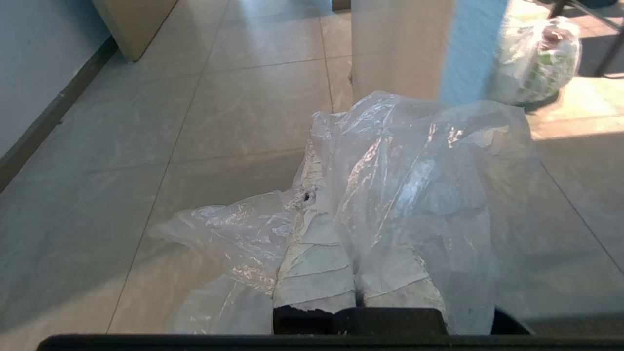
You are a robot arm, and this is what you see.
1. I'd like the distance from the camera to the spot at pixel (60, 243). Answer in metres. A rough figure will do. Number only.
0.95
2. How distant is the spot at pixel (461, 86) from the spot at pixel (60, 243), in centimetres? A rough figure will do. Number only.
116
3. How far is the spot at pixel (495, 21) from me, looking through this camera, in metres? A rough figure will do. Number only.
0.21
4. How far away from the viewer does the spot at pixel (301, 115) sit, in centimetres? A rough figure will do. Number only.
123
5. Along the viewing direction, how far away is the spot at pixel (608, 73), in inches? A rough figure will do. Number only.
49
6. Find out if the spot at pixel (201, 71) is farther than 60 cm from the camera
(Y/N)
Y
